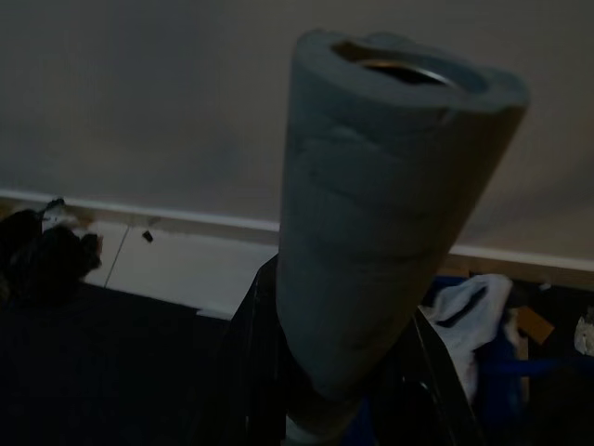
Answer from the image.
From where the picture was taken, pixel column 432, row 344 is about 0.070 m away.
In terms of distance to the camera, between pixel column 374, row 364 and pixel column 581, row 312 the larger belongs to pixel column 581, row 312.
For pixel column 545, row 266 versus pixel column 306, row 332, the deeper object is pixel column 545, row 266.
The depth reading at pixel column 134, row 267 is 0.750 m.
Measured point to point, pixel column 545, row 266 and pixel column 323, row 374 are 0.588 m apart.
